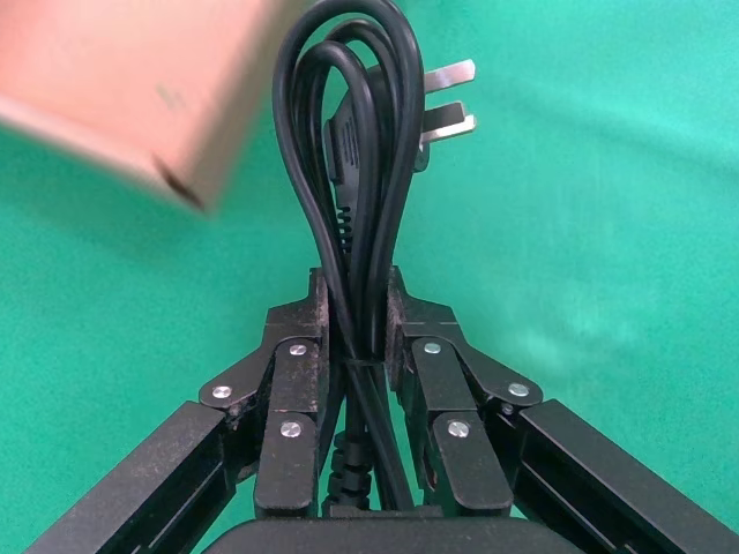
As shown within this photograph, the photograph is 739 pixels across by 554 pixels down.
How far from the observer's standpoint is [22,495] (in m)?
0.255

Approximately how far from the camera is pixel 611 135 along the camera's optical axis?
26.3cm

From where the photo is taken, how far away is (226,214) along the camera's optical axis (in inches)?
10.65

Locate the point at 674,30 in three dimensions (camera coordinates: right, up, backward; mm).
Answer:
(155, 126, -270)

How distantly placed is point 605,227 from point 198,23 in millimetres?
242

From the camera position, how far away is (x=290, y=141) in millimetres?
139

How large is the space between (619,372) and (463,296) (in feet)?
0.258

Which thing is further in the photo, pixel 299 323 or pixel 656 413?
pixel 656 413

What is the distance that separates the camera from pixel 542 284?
0.253 metres

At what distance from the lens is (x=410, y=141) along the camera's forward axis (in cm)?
13.2

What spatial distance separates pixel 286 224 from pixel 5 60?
20.0 cm

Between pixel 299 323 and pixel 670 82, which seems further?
pixel 670 82

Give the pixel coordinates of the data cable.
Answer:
(360, 149)

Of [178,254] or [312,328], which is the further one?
[178,254]

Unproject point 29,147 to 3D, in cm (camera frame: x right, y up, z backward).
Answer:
(-20.8, 8.0, -28.9)

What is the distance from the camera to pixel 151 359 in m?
0.255

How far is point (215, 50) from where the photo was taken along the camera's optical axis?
0.888ft

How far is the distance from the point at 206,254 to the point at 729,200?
0.853 ft
